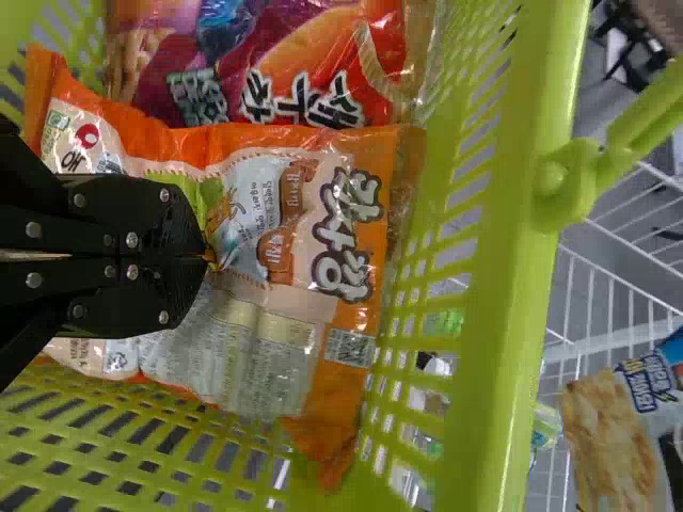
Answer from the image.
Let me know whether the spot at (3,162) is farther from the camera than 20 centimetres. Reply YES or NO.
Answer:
NO
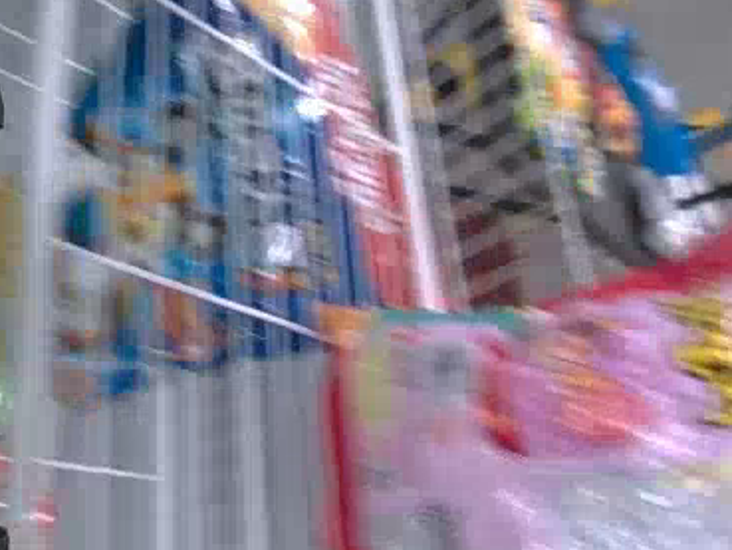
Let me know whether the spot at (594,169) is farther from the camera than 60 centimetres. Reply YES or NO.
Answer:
YES
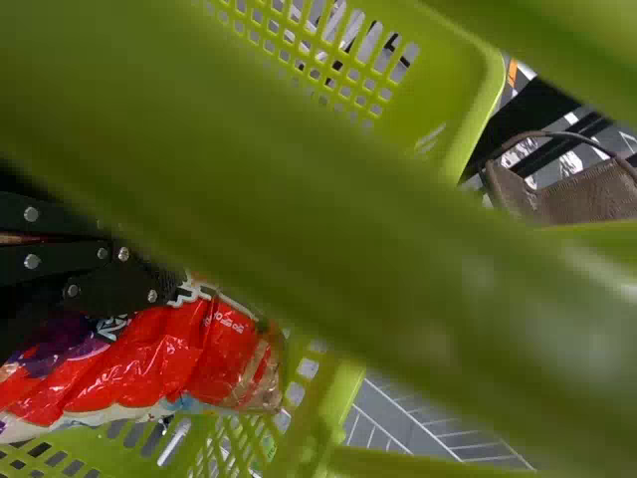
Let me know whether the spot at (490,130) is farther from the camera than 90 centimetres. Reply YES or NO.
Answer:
YES
